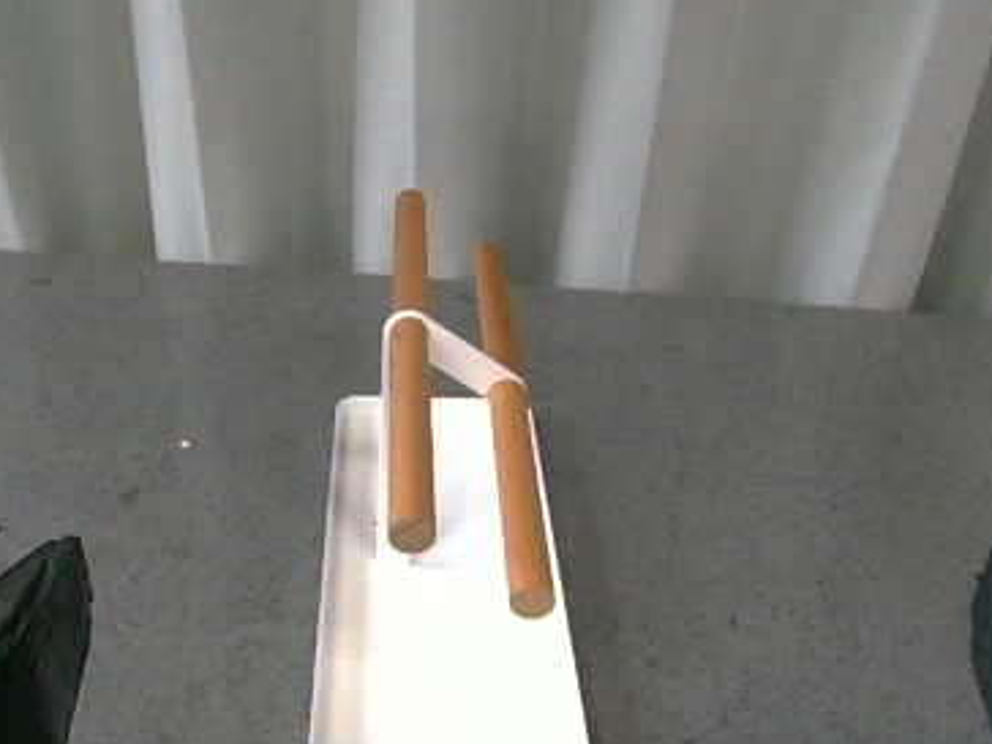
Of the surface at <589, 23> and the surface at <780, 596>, the surface at <589, 23> is higher.
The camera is 0.348 metres above the floor.
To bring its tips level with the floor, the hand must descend 0.277 metres.
